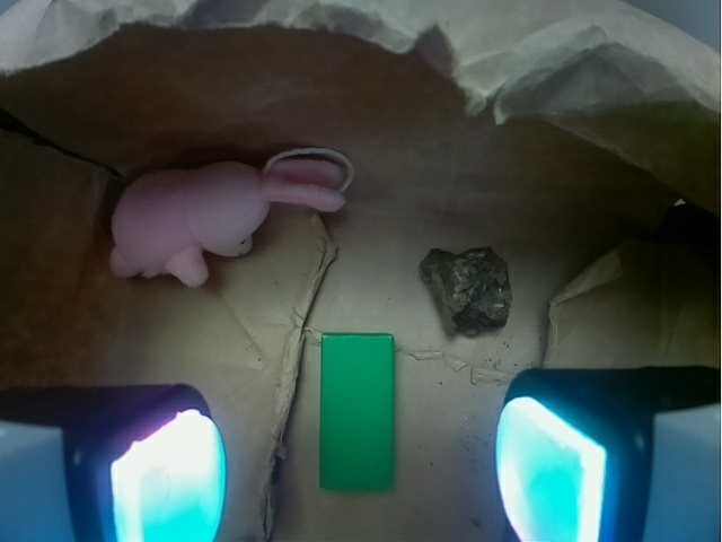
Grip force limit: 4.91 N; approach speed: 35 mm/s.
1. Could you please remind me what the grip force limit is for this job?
It is 4.91 N.
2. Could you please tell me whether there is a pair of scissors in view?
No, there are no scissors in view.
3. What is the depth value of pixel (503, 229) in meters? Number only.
0.17
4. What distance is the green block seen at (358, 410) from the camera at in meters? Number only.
0.16
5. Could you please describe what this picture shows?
A gripper's two brightly lit fingertips reach into what looks like a brown paper bag holding a pink plush toy, a dark rough rock and a green rectangular block.
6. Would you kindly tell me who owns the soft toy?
I'm sorry, but the photo can't show who owns it.
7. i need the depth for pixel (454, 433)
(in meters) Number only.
0.16
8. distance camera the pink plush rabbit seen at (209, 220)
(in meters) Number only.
0.14
